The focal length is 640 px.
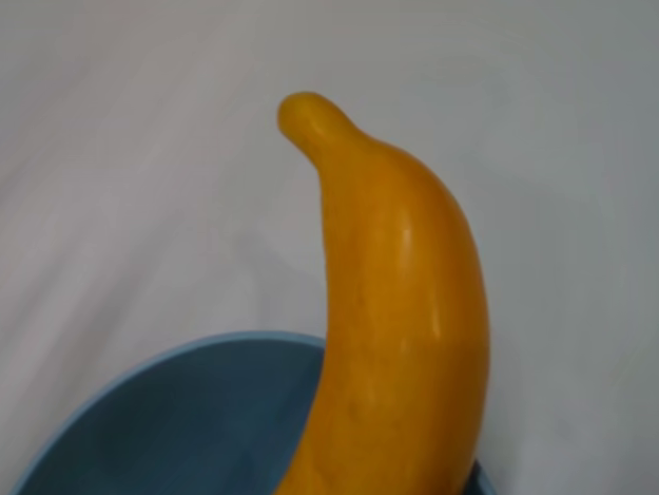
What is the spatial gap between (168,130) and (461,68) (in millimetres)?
170

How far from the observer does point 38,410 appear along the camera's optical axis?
310mm

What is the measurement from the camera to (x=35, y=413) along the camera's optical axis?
0.31 meters

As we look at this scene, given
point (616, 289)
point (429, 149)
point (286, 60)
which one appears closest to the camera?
point (616, 289)

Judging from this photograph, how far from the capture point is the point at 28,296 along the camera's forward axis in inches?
13.53

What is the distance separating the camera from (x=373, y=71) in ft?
1.17

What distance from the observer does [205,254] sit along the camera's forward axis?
1.073 ft

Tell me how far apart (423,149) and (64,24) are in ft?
0.91

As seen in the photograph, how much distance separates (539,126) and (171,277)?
0.648 feet

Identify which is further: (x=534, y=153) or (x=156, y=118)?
(x=156, y=118)

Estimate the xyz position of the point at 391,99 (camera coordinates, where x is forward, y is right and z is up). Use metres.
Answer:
(0.343, 0.033, 0.079)

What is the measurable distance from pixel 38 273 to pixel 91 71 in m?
0.14

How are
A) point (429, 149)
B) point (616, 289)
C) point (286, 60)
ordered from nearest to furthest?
point (616, 289) → point (429, 149) → point (286, 60)

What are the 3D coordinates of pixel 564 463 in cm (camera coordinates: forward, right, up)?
(24.0, 8.8, -8.1)

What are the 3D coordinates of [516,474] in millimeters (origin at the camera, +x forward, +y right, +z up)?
(242, 71, -86)

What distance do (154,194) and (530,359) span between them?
215 mm

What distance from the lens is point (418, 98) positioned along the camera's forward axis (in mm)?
339

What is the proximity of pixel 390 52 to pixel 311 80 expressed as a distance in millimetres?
47

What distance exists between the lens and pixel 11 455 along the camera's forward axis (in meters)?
0.30

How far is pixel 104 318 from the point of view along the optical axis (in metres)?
0.33

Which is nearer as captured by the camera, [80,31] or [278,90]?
[278,90]

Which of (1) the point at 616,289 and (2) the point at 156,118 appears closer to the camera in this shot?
(1) the point at 616,289

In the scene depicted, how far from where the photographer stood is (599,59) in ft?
1.05
